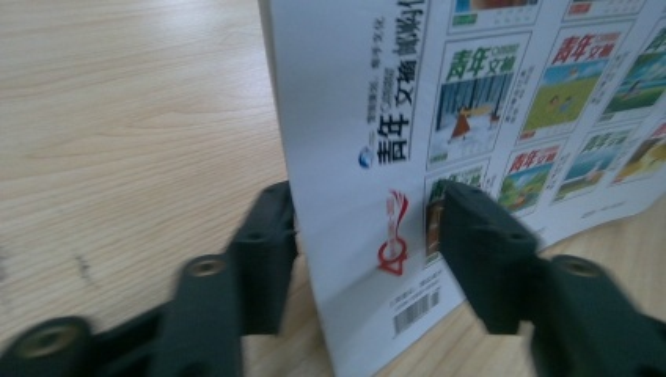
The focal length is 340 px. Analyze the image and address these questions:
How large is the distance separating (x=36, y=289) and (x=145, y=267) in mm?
32

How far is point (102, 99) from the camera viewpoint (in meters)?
0.173

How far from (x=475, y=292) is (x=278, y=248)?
0.156 feet

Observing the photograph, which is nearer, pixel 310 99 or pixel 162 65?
pixel 310 99

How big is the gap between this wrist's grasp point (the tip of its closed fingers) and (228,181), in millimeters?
72

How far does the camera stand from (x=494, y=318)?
0.075m

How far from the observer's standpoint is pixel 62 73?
0.180m

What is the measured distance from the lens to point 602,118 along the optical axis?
0.431ft

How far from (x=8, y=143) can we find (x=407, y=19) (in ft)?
0.570

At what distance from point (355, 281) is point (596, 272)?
5.4 cm

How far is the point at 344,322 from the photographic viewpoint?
0.106 m

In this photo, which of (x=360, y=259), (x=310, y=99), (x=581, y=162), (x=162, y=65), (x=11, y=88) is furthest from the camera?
(x=162, y=65)

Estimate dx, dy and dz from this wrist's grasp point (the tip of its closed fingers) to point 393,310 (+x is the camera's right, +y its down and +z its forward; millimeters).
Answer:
(11, 34, 3)

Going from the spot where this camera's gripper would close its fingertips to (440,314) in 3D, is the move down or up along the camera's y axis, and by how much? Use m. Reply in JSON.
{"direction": "down", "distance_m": 0.041}

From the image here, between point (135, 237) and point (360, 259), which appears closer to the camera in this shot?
point (360, 259)

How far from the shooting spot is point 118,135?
0.525 ft

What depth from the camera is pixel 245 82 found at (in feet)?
0.674

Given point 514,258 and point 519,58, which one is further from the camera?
point 519,58

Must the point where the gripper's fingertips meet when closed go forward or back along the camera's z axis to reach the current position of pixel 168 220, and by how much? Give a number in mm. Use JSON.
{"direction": "forward", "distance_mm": 24}

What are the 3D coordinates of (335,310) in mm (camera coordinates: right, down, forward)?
(1, 35, 98)

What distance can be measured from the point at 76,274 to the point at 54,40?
0.157 meters

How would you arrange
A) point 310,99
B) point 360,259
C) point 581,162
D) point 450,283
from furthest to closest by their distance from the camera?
1. point 581,162
2. point 450,283
3. point 360,259
4. point 310,99

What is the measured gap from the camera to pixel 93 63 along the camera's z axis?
0.189 metres

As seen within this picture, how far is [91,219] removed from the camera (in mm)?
131

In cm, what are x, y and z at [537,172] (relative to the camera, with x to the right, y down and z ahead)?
(7.5, -0.6, 12.5)

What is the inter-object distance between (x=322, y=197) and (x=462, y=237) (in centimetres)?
3.7

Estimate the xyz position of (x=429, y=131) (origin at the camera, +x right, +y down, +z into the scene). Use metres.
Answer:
(0.028, -0.017, 0.099)
